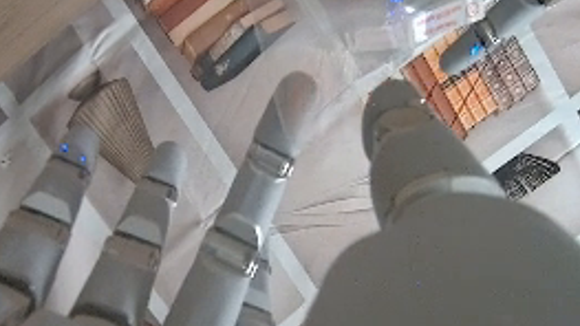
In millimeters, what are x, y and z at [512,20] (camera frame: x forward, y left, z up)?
(257, -104, 60)

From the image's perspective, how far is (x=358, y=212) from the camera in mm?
576

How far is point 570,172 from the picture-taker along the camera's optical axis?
2.051ft

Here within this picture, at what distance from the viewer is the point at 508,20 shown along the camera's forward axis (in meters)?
0.26

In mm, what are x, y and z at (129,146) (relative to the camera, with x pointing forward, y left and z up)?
(527, 177, 15)

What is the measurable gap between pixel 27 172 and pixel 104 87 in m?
0.12

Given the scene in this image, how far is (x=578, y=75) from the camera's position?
2.052ft

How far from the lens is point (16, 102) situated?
0.51 meters

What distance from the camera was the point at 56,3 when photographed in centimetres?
44.2

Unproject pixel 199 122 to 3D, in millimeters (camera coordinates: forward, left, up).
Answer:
(542, 101, 39)

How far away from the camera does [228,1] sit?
549 mm

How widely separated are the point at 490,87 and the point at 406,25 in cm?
41.5

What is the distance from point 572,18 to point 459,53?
0.43 metres

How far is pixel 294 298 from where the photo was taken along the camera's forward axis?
562 mm

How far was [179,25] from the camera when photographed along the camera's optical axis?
1.767ft
